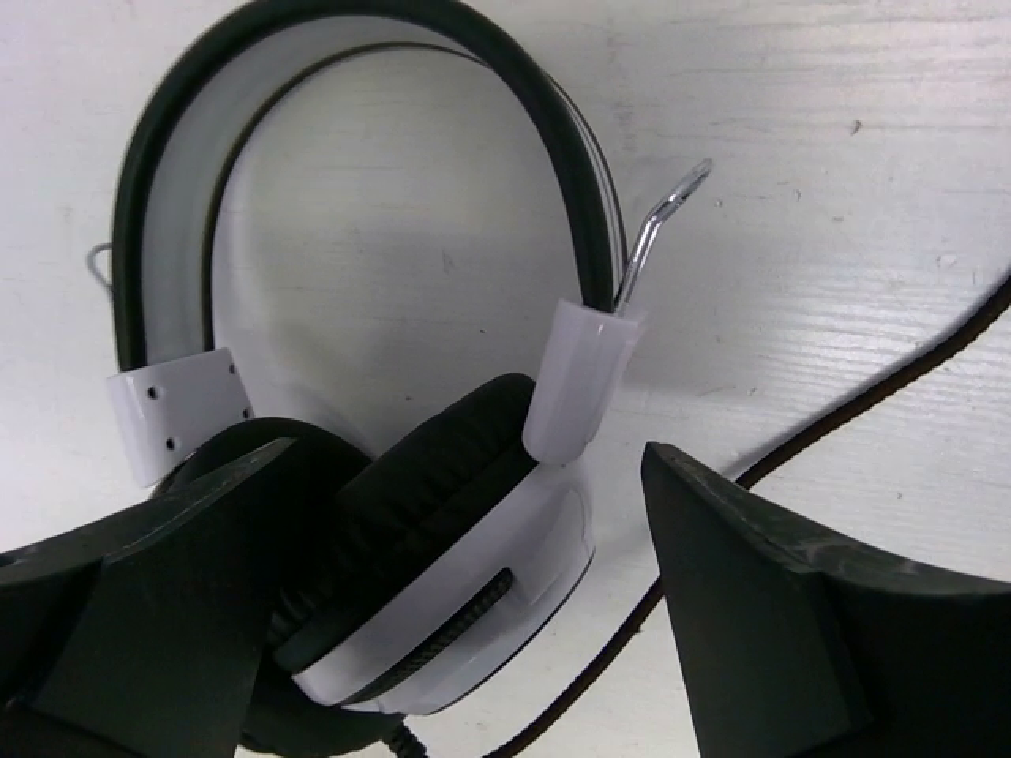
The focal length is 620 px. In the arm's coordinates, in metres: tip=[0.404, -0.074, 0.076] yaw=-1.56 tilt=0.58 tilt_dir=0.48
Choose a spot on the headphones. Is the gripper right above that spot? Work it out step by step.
Headphones: pixel (443, 553)
Spot straight below the gripper: (471, 454)
Offset right in the picture ≈ 0.004 m
Offset up in the picture ≈ -0.008 m
Picture right, in the arm's axes = (cos(yaw), sin(yaw)) = (cos(-1.56), sin(-1.56)) = (0.011, -1.000)
Picture up, in the arm's axes = (-sin(yaw), cos(yaw)) = (1.000, 0.011)
Move = offset right · picture right + offset up · picture up = 0.004 · (0.011, -1.000) + (-0.008) · (1.000, 0.011) = (-0.008, -0.004) m
Goal = tip + move = (0.404, -0.074) + (-0.008, -0.004) = (0.396, -0.078) m
Length of the move = √((-0.008)² + (-0.004)²) = 0.009 m
Lined up (within 0.02 m)? 0.009 < 0.02, so yes
